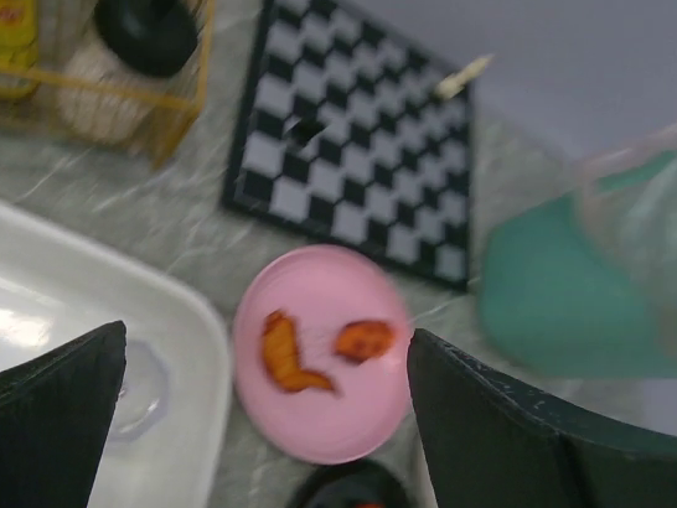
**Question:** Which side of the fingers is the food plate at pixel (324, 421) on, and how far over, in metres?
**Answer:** Right by 0.041 metres

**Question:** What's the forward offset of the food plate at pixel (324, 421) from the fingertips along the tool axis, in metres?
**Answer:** 0.105 metres

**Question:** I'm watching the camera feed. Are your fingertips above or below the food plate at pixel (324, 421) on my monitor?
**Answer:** Above

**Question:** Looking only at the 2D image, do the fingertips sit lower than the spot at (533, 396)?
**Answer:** No

